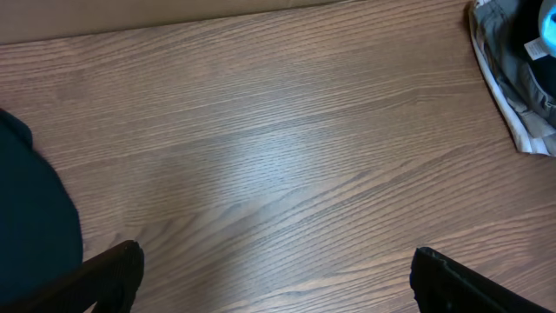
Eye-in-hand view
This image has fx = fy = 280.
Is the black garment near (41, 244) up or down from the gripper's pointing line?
down
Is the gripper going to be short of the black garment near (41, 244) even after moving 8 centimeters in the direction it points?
Yes.
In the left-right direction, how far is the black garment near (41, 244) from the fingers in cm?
left: 26.7
